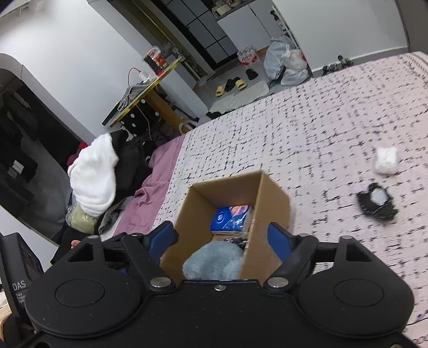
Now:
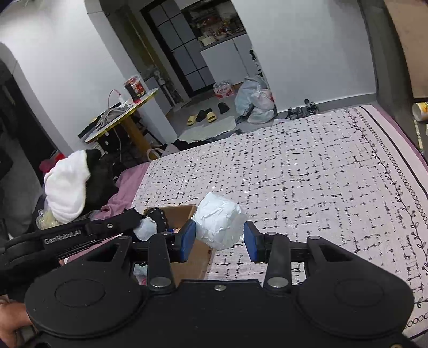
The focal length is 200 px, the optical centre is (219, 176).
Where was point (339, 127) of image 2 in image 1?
[398, 74]
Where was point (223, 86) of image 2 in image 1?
[247, 53]
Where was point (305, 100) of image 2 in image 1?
[339, 57]
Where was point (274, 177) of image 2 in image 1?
[345, 130]
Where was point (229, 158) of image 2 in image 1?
[281, 115]
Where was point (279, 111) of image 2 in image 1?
[313, 70]
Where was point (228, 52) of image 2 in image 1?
[246, 18]
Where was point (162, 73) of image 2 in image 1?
[181, 50]
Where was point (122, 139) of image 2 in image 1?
[149, 118]
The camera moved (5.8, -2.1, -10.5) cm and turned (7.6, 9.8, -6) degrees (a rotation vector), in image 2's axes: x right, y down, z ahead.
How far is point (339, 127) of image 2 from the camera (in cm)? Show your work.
Match in image 1: (398, 74)
Lens distortion: too large to triangulate
Estimated depth ≈ 49.9 cm
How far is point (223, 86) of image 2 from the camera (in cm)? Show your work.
Match in image 1: (247, 53)
Lens distortion: too large to triangulate
Estimated depth ≈ 249.7 cm
